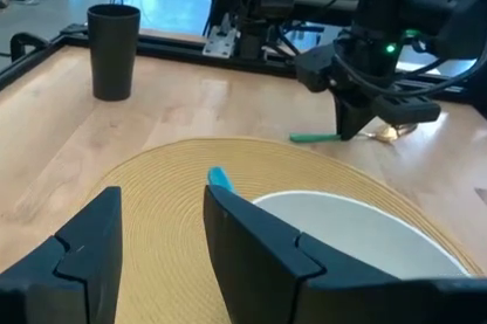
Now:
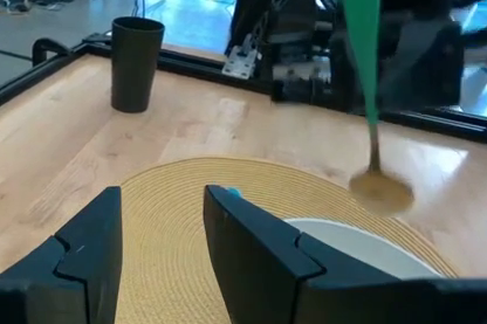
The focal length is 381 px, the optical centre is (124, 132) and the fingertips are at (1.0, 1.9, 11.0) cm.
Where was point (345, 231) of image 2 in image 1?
[334, 201]
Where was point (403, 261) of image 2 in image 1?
[390, 225]
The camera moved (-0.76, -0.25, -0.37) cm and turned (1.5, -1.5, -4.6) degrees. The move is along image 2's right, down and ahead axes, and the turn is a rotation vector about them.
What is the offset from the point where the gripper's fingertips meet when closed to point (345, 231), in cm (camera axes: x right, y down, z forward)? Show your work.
Match in image 1: (334, 201)
Lens distortion: small
Corrected for the turn = (334, 201) rotated by (-1.5, 1.5, 4.6) degrees = (342, 230)
Parallax in x = 342 - 345 = -3 px, too small to triangulate
Depth ~ 29.0 cm
Right of the camera ~ 17.0 cm
Down from the camera ~ 7.6 cm
Offset = (right, down, depth) - fingertips = (17.0, 7.6, 29.0) - (1.0, 1.9, 11.0) = (16.0, 5.7, 18.0) cm
Would closing now pinch that exact spot? no
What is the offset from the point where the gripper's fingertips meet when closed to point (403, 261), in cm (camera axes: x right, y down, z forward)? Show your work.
Match in image 1: (390, 225)
Lens distortion: small
Corrected for the turn = (390, 225) rotated by (-1.5, 1.5, 4.6) degrees = (398, 260)
Parallax in x = 398 - 403 = -5 px, too small to triangulate
Depth ~ 27.1 cm
Right of the camera ~ 20.1 cm
Down from the camera ~ 9.3 cm
Offset = (right, down, depth) - fingertips = (20.1, 9.3, 27.1) - (1.0, 1.9, 11.0) = (19.1, 7.4, 16.1) cm
Would closing now pinch that exact spot? no
